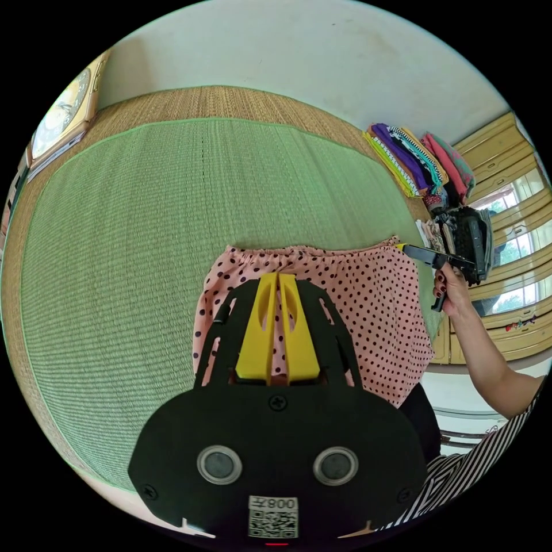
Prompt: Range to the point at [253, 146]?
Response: Estimated at 27.8 cm.

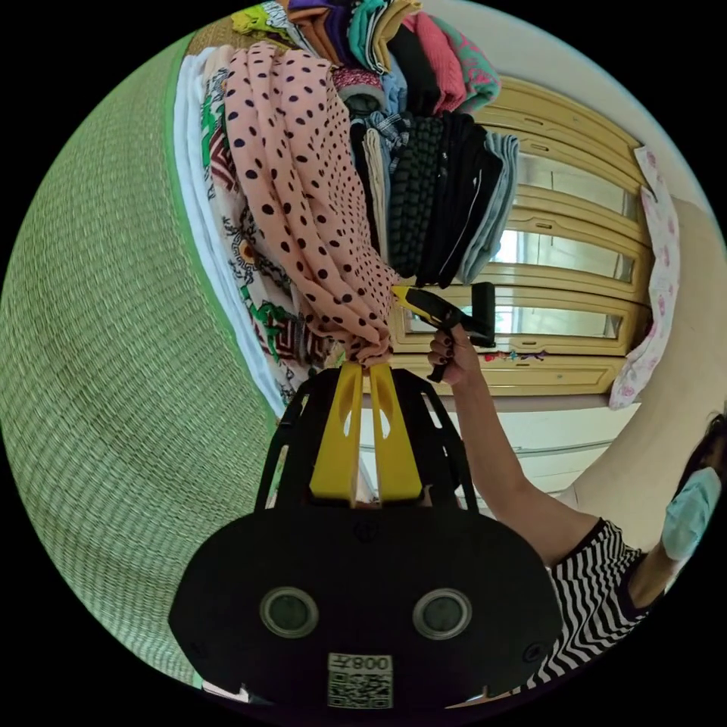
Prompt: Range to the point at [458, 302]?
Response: Estimated at 117.1 cm.

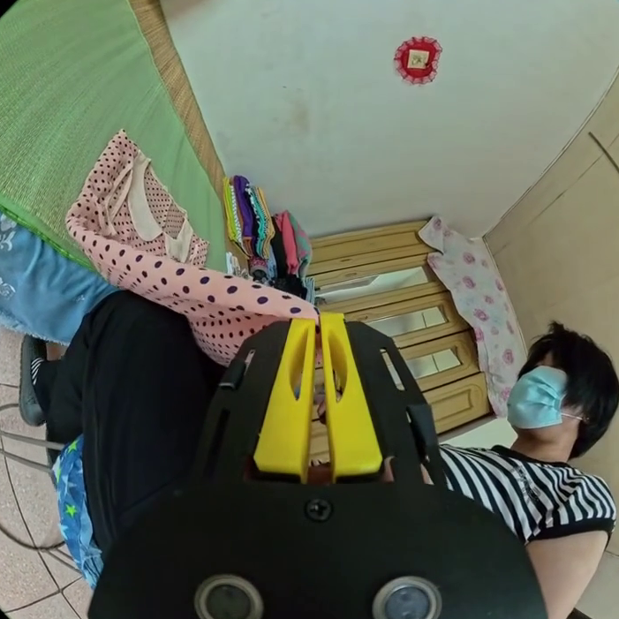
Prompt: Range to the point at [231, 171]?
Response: Estimated at 145.7 cm.

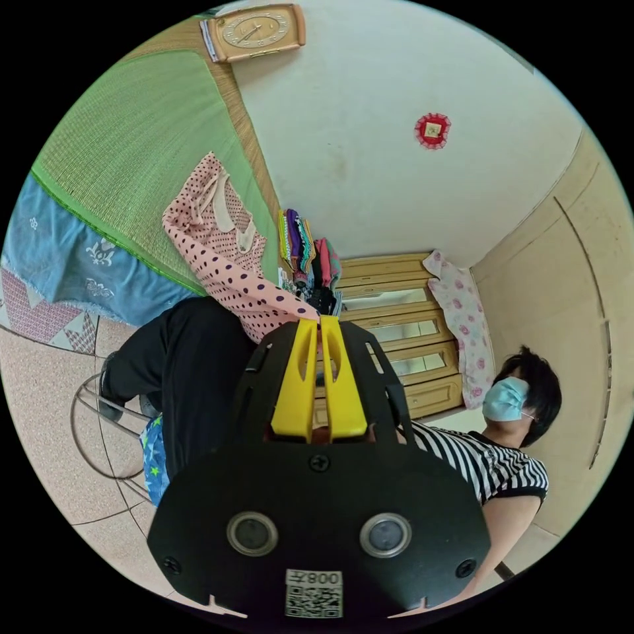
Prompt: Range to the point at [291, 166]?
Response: Estimated at 102.5 cm.

